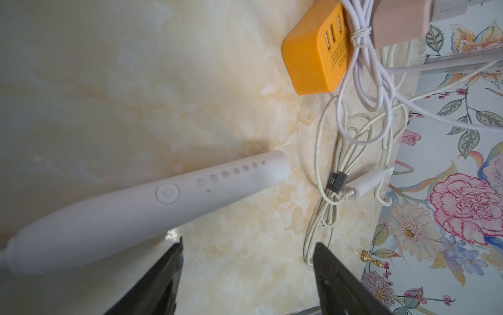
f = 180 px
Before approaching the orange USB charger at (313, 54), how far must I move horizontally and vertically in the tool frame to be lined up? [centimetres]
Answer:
4.6 cm right; 9.0 cm up
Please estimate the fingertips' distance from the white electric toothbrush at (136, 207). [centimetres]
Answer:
6.0 cm
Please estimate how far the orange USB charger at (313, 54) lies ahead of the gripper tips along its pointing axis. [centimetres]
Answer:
8.0 cm
